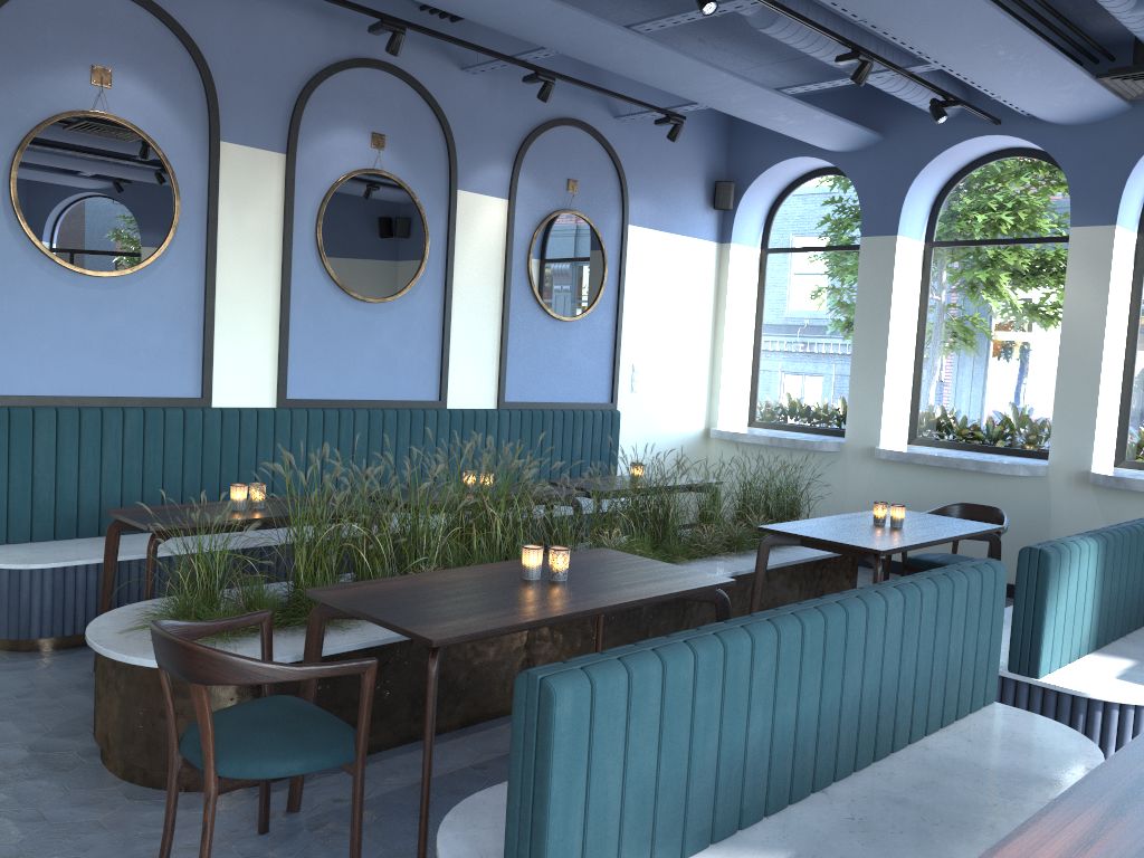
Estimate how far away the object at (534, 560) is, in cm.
360.9
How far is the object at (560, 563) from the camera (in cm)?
361.4
